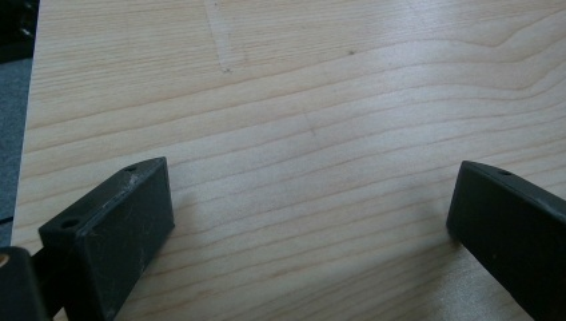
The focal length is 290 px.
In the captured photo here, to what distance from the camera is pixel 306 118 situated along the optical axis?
11.5 centimetres

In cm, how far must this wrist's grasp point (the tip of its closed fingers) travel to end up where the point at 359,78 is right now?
5.0

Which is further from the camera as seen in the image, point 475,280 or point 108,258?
point 475,280

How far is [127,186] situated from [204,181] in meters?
0.04

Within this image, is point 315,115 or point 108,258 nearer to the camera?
point 108,258

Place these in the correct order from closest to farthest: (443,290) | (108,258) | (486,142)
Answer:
(108,258), (443,290), (486,142)

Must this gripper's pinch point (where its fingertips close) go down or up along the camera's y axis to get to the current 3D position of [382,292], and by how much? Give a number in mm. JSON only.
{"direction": "down", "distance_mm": 33}

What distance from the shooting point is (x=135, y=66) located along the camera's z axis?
12.7 cm

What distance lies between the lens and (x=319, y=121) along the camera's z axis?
115 mm

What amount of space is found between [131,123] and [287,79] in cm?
6.6

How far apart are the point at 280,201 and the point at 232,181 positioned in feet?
0.06

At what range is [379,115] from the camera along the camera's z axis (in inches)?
4.56

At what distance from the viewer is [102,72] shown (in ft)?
0.41

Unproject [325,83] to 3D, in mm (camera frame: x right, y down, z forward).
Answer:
(18, -33, 123)

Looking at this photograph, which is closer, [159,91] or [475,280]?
[475,280]

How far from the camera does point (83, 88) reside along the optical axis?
0.12 meters

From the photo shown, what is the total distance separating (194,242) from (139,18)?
0.11m

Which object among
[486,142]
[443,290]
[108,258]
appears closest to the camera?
[108,258]

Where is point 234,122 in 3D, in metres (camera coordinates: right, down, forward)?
(-0.019, -0.015, 0.115)

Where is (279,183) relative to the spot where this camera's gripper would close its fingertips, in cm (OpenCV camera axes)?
(-1.1, 0.1, -1.0)

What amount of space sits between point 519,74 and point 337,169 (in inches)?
3.72

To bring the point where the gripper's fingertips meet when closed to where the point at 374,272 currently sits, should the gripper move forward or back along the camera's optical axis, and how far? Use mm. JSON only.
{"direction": "back", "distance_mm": 23}

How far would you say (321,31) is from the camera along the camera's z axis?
0.14 metres

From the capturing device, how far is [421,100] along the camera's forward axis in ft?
0.39

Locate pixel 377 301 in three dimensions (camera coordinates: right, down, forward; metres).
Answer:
(0.028, 0.043, 0.087)

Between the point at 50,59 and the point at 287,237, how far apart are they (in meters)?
0.13

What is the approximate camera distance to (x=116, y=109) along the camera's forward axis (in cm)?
11.7
